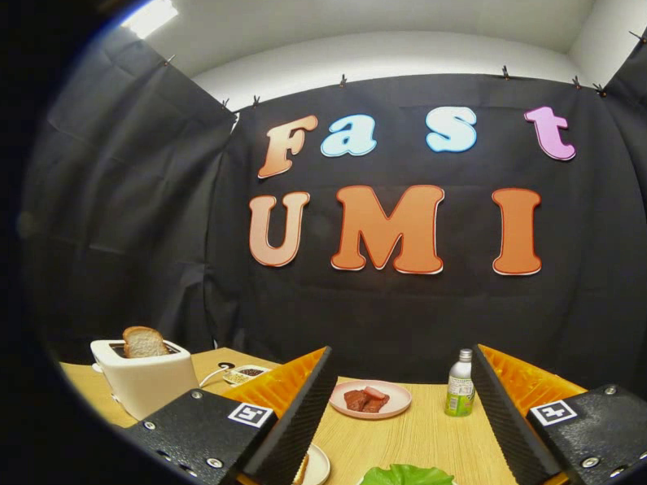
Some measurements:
**At which pixel can you see a draped black cloth wall, and how far away, in mm?**
(610,263), 487 mm

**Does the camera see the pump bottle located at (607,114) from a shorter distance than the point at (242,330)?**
I can't find the pump bottle in this picture.

**Estimate depth: the point at (336,207). Report lengths in mm.**
Approximately 979 mm.

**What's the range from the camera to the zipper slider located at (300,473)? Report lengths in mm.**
This image doesn't seem to have a zipper slider in it.

**Looking at this photo, what's the depth of the point at (415,254)? Report lengths in mm.**
Approximately 803 mm.

